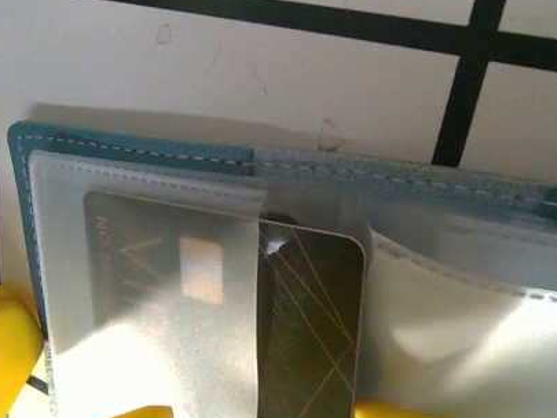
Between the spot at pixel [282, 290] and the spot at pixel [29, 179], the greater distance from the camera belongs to the spot at pixel [29, 179].
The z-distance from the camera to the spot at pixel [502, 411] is 7.9 cm.
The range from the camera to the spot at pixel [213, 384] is 9.6 cm.
